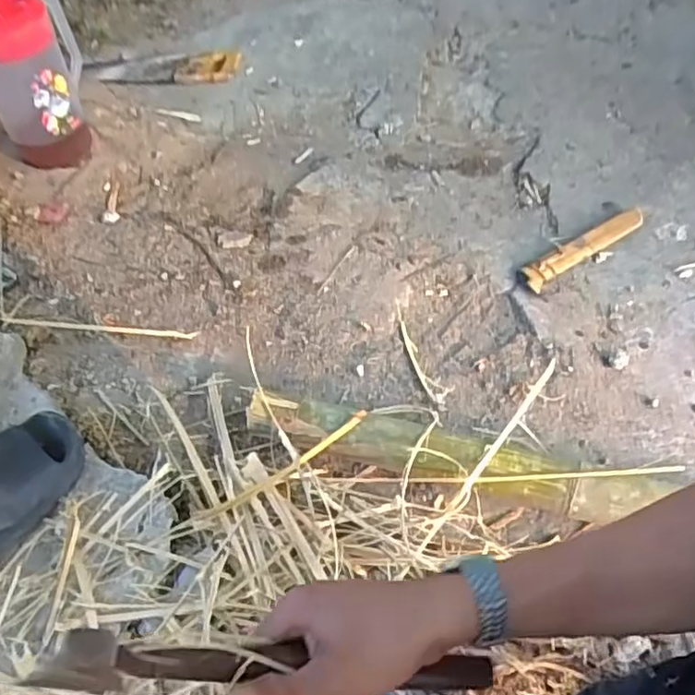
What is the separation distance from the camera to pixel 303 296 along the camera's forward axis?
1.118 meters

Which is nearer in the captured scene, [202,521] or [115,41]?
[202,521]

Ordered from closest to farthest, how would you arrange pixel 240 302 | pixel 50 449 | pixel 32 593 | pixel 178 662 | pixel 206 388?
1. pixel 178 662
2. pixel 32 593
3. pixel 50 449
4. pixel 206 388
5. pixel 240 302

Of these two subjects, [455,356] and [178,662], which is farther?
[455,356]

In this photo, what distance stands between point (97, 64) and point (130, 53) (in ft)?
0.410

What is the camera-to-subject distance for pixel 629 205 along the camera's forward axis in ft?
3.835

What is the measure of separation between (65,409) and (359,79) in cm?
104.6

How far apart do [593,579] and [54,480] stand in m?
0.686

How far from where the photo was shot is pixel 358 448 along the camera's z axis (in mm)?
846

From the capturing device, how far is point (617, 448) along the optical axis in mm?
867

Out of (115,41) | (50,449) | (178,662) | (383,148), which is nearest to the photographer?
(178,662)

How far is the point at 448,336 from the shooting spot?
103.9 centimetres

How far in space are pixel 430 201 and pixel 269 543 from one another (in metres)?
0.741

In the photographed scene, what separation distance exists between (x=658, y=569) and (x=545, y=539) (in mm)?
437

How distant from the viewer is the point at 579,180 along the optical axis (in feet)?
4.067

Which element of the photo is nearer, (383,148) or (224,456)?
(224,456)

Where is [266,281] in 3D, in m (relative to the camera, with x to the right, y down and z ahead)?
(-0.138, -0.107, 1.150)

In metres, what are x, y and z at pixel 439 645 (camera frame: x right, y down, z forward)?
(0.054, 0.176, 0.361)

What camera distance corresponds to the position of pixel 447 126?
1.427 meters

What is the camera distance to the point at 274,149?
4.873 ft

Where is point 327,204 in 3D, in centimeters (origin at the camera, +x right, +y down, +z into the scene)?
(-3.6, -25.9, 125.9)

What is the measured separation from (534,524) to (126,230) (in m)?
0.929

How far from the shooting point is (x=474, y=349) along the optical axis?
3.340 feet
